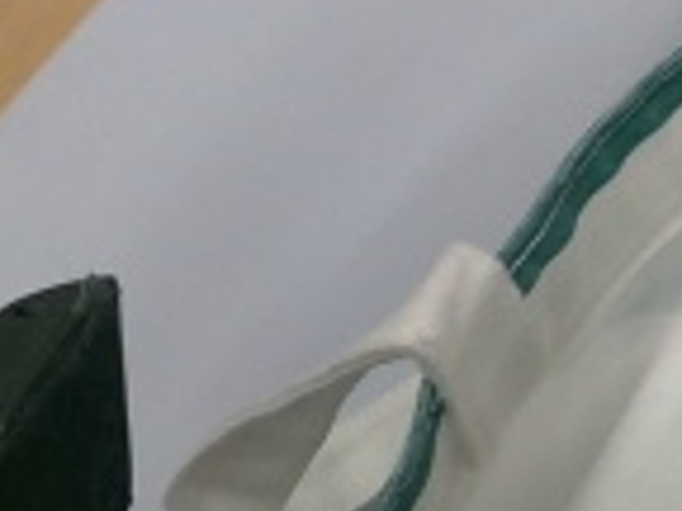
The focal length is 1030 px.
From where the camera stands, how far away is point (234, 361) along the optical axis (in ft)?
1.101

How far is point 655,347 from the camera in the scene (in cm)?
19.9

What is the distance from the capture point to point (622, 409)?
198 millimetres

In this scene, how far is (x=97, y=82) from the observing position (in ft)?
1.357

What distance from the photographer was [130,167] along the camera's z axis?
0.388m

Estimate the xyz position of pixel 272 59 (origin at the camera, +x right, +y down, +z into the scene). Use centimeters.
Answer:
(-2.6, -7.4, 39.2)

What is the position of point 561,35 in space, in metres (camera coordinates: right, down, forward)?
(0.077, -0.076, 0.358)

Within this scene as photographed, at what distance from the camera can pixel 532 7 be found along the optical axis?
0.367 m

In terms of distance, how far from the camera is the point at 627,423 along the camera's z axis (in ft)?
0.647

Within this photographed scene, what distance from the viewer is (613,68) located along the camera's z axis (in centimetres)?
34.4

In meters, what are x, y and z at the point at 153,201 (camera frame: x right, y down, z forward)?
(-0.068, -0.020, 0.377)

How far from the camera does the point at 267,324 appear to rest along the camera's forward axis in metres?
0.339
